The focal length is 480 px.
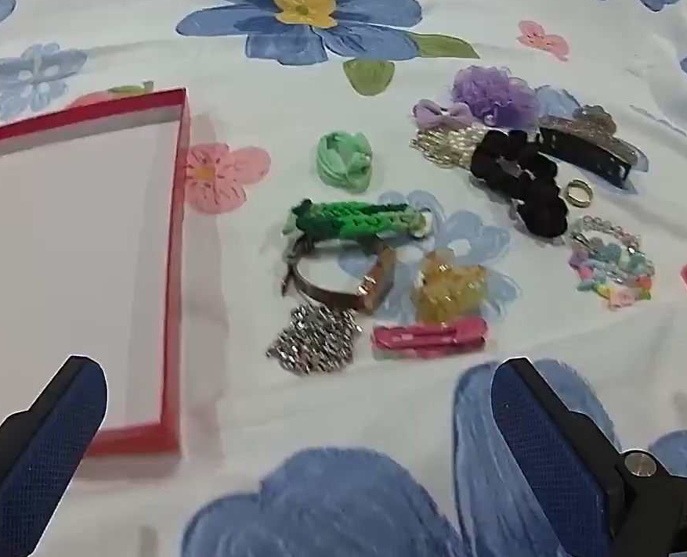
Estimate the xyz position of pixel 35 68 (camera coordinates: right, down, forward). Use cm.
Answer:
(-31.5, -21.1, 38.8)

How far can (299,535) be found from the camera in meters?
0.156

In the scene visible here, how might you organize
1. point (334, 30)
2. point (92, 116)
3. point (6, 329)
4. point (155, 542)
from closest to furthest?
point (155, 542) < point (6, 329) < point (92, 116) < point (334, 30)

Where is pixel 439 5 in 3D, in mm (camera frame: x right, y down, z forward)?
(130, -341, 535)

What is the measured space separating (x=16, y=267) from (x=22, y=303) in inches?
1.33

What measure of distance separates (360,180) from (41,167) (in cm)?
25.3

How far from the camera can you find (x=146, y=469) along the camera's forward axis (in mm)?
183

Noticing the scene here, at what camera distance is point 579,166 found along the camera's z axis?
0.367 m

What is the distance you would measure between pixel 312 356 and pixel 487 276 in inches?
4.63

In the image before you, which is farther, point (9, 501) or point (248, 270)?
point (248, 270)

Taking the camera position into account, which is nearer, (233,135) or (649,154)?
(233,135)

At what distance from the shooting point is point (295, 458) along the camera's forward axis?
18.8cm

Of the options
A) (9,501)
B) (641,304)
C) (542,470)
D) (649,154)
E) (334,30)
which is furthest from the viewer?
(334,30)

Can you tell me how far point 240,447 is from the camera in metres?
0.194

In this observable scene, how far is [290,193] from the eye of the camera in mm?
315

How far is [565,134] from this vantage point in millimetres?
363

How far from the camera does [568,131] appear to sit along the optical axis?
0.360 metres

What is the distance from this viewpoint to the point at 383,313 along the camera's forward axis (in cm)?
26.0

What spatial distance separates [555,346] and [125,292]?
234 mm

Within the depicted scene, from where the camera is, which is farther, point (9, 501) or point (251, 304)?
point (251, 304)

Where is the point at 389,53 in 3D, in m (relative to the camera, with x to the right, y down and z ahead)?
(0.052, -0.233, 0.464)

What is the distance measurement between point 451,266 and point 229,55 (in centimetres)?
31.2

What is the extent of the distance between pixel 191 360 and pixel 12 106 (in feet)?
1.187
